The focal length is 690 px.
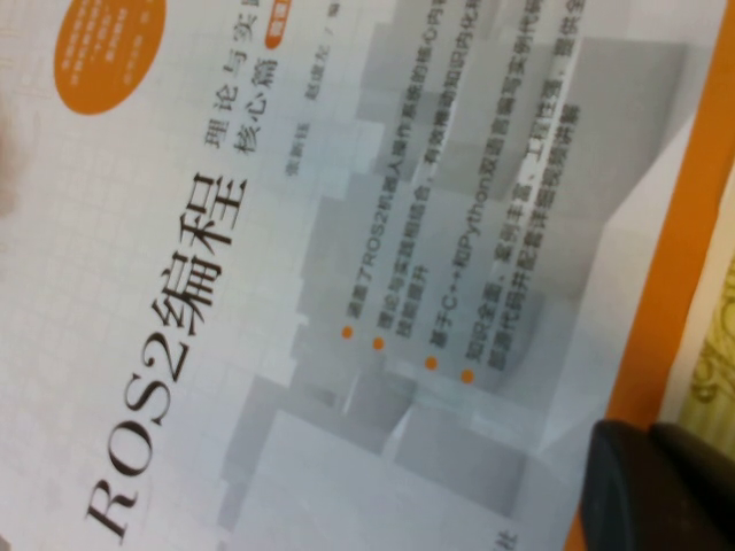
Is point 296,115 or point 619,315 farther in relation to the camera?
point 296,115

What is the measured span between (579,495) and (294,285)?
0.257ft

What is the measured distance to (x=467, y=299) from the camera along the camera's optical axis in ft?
0.480

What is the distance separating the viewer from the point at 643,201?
0.132 m

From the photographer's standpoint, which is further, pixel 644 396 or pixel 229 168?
pixel 229 168

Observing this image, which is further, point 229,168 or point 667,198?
point 229,168

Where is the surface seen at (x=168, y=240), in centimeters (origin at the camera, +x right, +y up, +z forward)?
(-5.2, 1.2, 18.9)

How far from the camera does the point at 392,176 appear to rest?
158mm

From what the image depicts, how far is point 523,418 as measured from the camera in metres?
0.138

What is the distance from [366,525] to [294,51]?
0.116 metres

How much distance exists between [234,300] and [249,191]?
0.028 meters

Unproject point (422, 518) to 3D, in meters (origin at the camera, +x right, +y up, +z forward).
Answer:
(0.013, -0.049, 0.146)

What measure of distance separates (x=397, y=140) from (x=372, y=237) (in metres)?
0.023

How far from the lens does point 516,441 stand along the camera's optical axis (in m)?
0.139

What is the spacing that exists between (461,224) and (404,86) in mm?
36

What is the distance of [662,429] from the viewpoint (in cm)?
11.1

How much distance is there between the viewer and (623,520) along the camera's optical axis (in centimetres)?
9.1

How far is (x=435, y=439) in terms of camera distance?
146mm

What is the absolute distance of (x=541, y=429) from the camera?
0.448 feet

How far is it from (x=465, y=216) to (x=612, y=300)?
0.035 m

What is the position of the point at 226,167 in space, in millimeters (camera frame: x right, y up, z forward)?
(-34, 31, 181)
